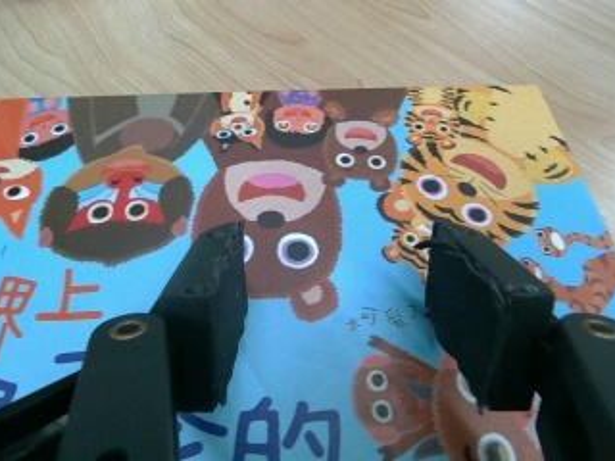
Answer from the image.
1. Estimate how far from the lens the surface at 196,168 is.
13.2 centimeters
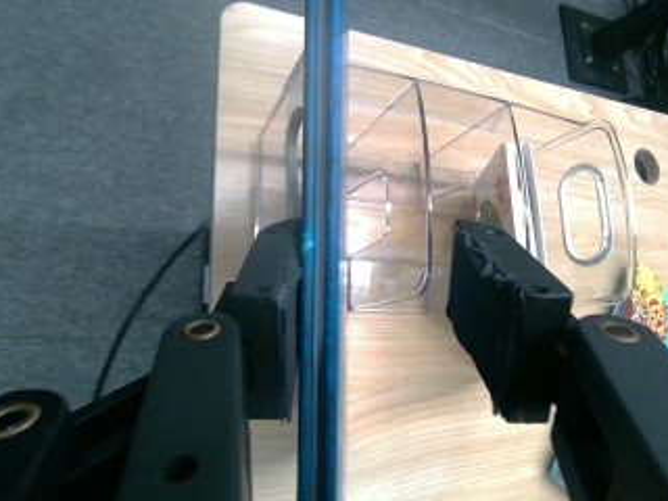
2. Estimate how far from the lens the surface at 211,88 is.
106.3 centimeters
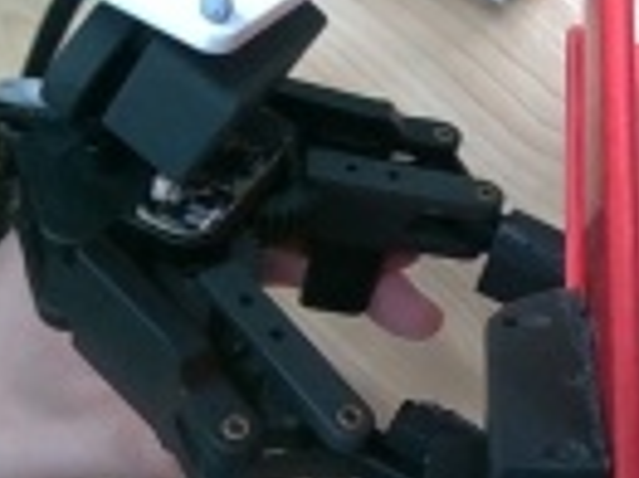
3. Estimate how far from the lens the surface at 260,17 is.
20.6 centimeters
